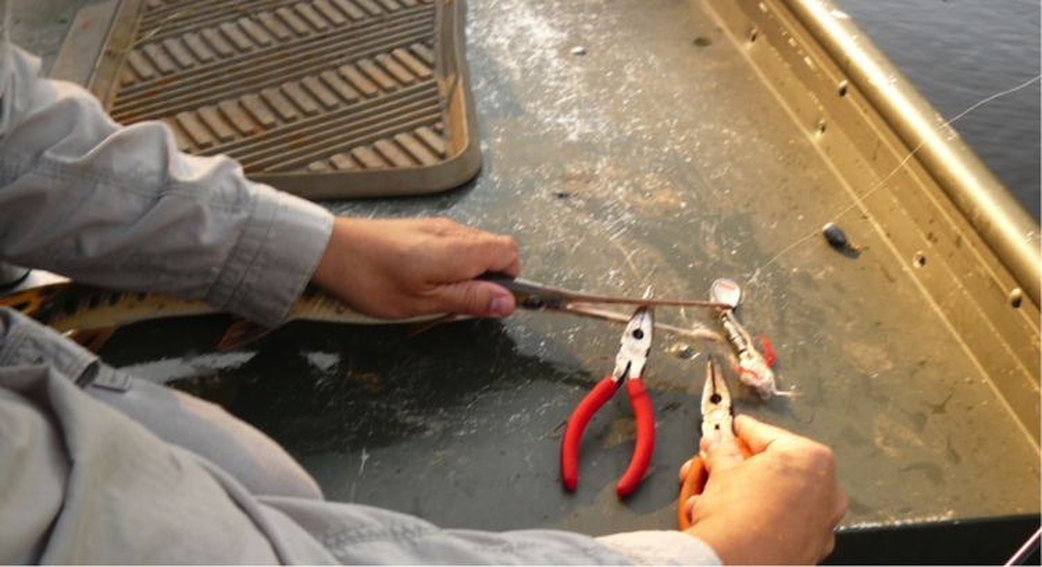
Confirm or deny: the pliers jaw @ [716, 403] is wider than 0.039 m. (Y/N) N
